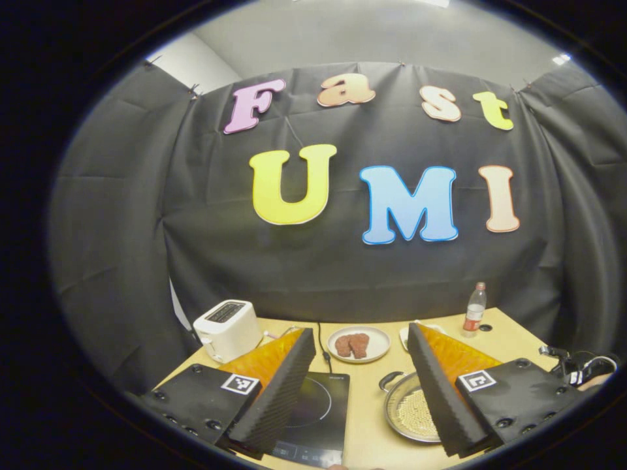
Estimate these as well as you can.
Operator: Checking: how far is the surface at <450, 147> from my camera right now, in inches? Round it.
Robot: Roughly 26 inches.
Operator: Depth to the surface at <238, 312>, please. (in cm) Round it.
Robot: 65 centimeters, roughly.
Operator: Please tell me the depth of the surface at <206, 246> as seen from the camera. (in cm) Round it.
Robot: Approximately 90 centimeters.
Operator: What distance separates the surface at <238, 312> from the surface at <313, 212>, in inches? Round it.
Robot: I'd say 20 inches.
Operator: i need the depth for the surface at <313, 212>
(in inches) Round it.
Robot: The depth is 31 inches.
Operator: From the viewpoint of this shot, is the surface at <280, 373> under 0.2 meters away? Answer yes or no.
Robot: yes
